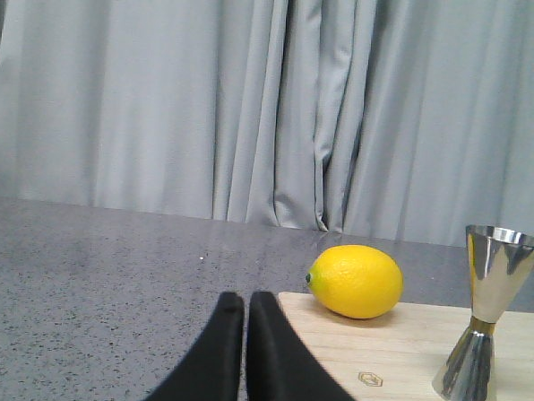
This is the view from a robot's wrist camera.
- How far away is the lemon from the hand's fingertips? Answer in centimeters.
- 27.6 centimetres
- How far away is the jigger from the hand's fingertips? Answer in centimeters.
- 24.2 centimetres
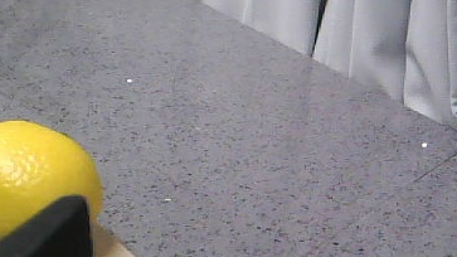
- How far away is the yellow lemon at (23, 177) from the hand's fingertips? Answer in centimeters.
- 22.2 centimetres
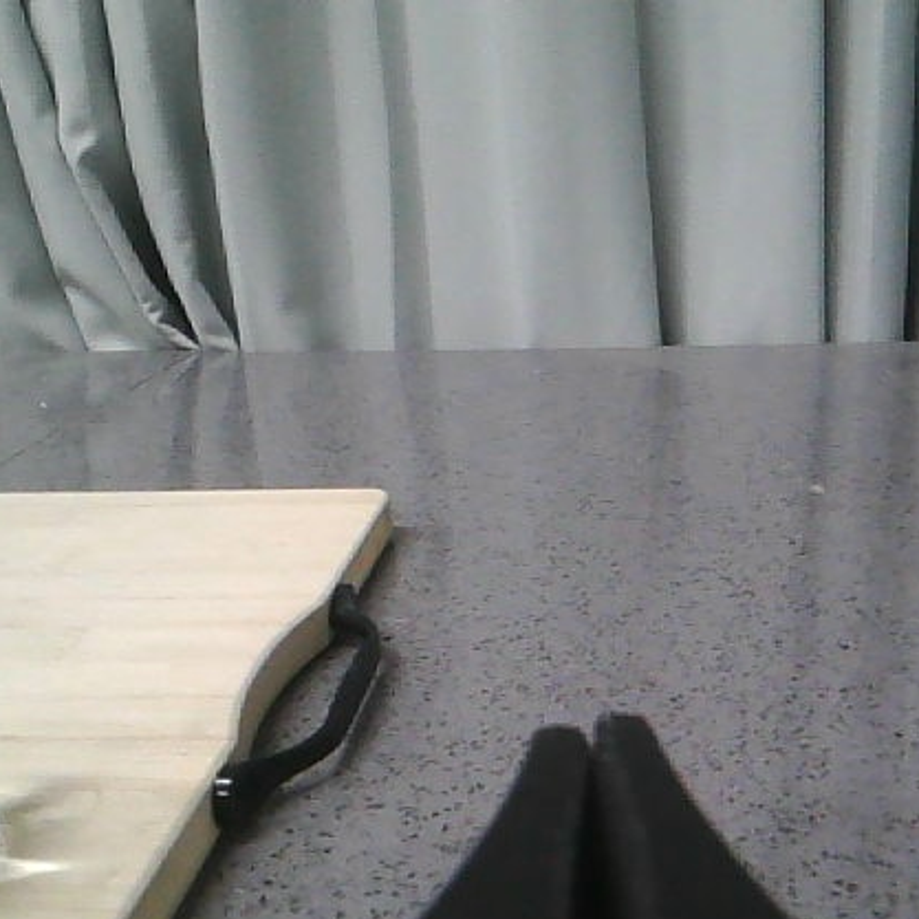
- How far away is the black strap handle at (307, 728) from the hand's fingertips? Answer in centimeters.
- 21.1 centimetres
